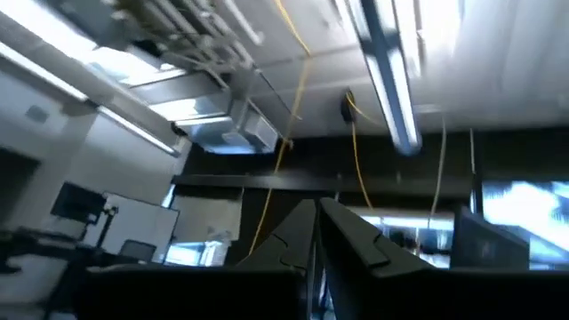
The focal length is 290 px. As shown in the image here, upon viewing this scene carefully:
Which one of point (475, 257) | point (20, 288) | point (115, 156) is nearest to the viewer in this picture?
point (475, 257)

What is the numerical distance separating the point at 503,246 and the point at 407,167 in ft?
8.354

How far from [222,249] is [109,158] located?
2.191 m

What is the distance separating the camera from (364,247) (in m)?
0.067

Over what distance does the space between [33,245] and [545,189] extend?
5.648 metres

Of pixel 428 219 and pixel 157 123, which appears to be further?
pixel 157 123

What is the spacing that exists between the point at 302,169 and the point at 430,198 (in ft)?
5.913

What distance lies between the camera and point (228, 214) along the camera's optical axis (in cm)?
460.5

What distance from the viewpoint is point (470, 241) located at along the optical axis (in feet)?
3.759

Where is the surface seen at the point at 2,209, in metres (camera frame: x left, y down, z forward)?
(3.290, 0.533, 3.293)

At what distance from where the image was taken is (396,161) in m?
3.831

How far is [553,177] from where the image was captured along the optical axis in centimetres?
304.7

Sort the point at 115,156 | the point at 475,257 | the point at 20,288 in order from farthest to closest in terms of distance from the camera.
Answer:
1. the point at 115,156
2. the point at 20,288
3. the point at 475,257

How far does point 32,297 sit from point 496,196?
549.5cm

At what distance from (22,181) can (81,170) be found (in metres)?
0.635

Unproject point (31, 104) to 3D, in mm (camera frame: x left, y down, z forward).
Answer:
(3278, -754, 3650)

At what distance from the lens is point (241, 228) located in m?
4.397

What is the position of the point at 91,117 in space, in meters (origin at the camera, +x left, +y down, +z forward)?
(2.877, -0.667, 4.184)

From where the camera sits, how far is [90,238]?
366.6 centimetres

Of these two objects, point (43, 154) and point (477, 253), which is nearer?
point (477, 253)

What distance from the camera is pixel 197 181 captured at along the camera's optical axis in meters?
5.126

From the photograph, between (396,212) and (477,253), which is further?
(396,212)

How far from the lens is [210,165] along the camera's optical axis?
204.50 inches
